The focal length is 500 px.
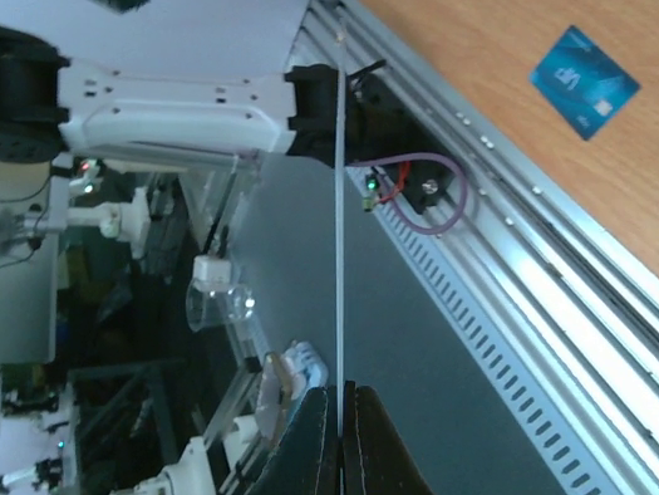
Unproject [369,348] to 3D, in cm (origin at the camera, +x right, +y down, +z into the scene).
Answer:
(4.9, 12.1, 59.7)

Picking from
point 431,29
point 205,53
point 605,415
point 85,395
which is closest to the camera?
point 605,415

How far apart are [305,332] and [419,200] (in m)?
0.29

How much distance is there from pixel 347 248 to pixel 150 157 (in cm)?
36.9

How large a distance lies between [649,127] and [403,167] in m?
0.24

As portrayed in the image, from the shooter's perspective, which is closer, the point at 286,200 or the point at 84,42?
the point at 84,42

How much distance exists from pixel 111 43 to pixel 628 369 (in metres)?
0.70

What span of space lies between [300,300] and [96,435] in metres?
3.06

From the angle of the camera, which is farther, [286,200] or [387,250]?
[286,200]

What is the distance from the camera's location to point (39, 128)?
38.8 centimetres

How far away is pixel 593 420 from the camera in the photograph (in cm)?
36.9

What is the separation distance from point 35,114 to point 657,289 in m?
0.48

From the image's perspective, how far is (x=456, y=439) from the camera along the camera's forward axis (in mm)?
480

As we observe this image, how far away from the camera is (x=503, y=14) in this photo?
44.5cm

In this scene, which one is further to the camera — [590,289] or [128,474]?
[128,474]

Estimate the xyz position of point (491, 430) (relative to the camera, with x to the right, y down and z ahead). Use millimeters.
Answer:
(147, 165, 446)

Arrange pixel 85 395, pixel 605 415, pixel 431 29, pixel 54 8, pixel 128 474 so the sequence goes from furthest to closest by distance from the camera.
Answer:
pixel 85 395, pixel 128 474, pixel 54 8, pixel 431 29, pixel 605 415

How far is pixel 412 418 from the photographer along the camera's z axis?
1.743 feet

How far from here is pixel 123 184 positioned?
4.805 feet

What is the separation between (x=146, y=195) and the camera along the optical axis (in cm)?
145.4

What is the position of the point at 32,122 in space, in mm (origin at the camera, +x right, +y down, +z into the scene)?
(-233, -98, 385)

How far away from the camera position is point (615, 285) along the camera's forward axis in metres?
0.36

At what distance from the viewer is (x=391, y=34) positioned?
581 mm
